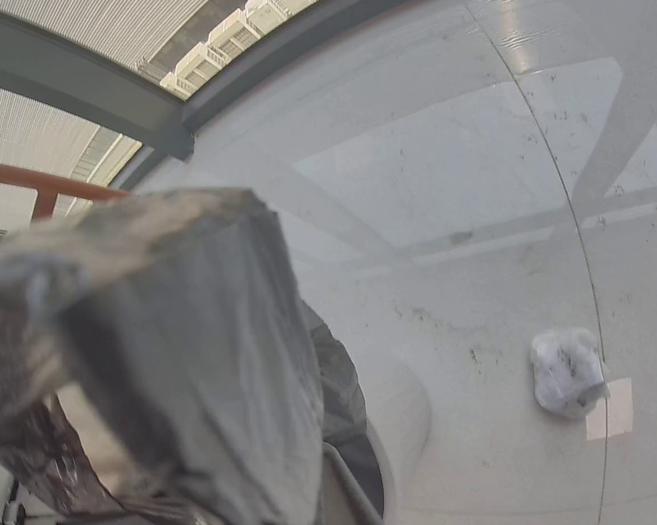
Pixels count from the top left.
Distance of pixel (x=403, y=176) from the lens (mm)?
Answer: Looks like 462 millimeters.
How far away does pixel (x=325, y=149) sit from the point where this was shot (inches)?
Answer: Approximately 21.7 inches.
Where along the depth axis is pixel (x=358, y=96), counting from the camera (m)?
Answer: I'd estimate 0.533 meters.
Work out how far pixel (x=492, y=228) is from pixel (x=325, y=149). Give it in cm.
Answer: I get 33.0 centimeters.
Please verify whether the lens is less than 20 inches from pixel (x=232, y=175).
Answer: No.
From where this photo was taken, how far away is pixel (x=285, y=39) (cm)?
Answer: Approximately 57.7 centimeters.
